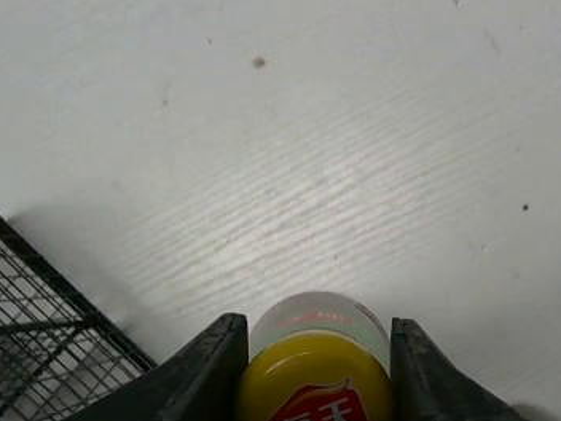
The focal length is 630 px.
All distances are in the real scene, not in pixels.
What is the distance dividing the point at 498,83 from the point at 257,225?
0.500 feet

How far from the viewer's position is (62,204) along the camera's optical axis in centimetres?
35.3

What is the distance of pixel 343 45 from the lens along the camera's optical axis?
349mm

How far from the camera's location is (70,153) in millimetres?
356

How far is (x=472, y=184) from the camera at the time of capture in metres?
0.332

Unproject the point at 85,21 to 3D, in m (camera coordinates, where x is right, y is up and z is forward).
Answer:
(-0.107, 0.104, 0.365)

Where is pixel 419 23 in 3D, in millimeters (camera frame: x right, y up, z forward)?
(77, 103, 346)

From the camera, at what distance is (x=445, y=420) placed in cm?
8.0

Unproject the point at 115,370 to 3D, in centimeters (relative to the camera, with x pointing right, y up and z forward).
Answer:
(-8.8, -8.6, 33.8)

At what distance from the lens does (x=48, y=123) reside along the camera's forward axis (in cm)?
35.9

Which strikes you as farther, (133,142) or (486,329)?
(133,142)

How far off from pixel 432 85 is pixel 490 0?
0.189 ft

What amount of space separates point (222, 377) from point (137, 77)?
10.79 inches

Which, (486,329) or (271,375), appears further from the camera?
(486,329)

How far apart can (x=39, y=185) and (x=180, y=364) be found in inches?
10.78

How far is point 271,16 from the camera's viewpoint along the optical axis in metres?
0.355

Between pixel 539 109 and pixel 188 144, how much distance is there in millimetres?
192

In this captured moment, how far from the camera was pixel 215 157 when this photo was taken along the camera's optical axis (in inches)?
13.69

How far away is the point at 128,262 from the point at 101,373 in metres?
0.061

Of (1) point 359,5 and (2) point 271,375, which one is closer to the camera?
(2) point 271,375

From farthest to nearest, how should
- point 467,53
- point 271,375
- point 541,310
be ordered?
point 467,53, point 541,310, point 271,375

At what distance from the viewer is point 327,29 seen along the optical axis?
351mm

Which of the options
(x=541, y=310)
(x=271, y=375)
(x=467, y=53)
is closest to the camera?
(x=271, y=375)
